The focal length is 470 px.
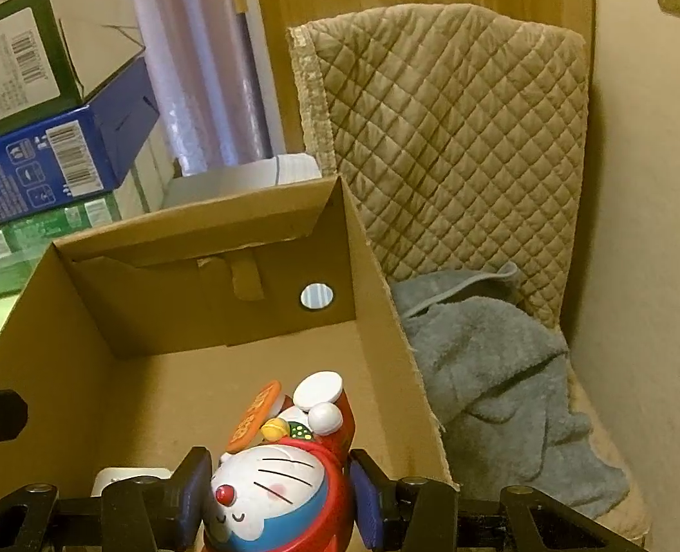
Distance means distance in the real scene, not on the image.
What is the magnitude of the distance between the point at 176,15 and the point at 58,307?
1241 mm

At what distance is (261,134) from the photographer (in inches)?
57.31

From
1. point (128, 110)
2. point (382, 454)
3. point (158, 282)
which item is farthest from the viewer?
point (128, 110)

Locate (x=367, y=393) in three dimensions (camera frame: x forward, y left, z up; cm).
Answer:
(33.0, -2.0, -8.1)

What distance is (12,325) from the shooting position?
23.5 centimetres

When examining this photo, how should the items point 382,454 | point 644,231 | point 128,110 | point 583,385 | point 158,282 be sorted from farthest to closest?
1. point 583,385
2. point 644,231
3. point 128,110
4. point 158,282
5. point 382,454

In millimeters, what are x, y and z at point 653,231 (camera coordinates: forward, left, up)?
(609, -469, 83)

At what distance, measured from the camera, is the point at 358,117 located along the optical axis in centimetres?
59.0

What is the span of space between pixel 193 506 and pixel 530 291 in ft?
2.414

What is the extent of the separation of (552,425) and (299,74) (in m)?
0.557

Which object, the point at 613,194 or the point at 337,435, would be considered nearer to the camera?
the point at 337,435

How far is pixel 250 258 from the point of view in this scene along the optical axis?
334 millimetres

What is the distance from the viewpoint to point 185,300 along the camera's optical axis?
1.138 feet

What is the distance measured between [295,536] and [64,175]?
428mm

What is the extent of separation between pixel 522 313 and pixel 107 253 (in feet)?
1.764

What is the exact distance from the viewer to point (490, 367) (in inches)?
23.44

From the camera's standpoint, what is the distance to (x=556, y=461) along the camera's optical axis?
56.7 cm

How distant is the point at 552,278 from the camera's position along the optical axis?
2.436 feet

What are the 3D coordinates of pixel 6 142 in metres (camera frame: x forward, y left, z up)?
(0.369, 0.309, 0.141)

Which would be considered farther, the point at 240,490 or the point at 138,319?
the point at 138,319

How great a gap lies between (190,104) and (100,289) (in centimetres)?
124.0

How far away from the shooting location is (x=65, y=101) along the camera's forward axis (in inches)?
14.43

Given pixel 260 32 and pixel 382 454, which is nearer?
pixel 382 454
